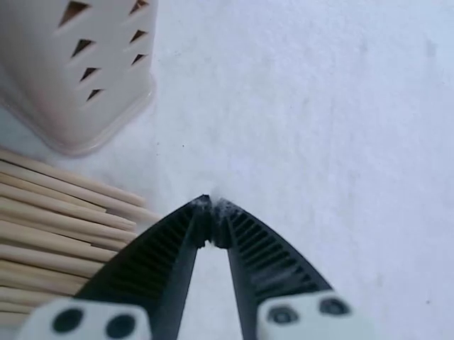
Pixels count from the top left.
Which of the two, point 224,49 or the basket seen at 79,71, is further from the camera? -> Point 224,49.
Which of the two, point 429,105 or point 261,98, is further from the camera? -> Point 429,105.
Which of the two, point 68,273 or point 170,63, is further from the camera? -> Point 170,63.
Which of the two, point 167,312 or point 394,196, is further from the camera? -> Point 394,196.
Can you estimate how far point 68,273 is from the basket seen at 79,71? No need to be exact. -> 10 cm.
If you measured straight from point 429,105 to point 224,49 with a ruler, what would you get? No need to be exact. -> 17 cm.
